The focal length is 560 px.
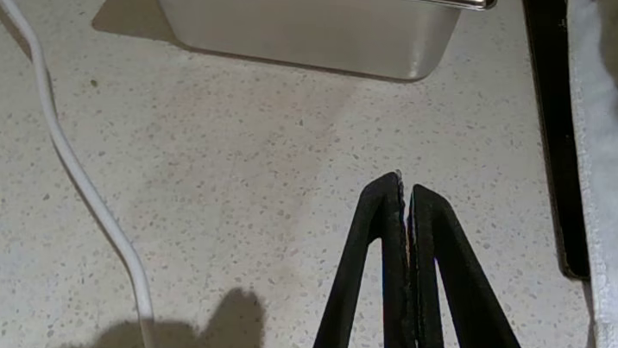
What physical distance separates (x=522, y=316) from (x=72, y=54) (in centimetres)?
35.7

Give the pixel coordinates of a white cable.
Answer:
[85, 178]

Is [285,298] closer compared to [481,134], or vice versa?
[285,298]

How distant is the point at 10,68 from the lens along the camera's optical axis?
0.417 metres

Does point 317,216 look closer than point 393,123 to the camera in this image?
Yes

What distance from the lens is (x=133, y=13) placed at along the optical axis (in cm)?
45.5

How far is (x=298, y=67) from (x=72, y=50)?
0.165 m

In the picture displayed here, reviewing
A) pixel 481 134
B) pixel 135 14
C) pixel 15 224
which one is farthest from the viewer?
pixel 135 14

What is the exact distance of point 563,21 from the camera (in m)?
0.458

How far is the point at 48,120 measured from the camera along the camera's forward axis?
385 mm

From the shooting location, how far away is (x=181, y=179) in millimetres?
358

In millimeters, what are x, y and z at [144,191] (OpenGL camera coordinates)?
(-100, -11, -352)

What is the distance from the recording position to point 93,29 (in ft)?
1.451

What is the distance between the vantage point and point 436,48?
38.4 cm

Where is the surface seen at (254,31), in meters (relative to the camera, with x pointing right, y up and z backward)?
(-0.036, 0.097, -0.397)

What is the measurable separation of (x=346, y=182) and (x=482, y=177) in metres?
0.090

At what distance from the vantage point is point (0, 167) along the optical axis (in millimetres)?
363
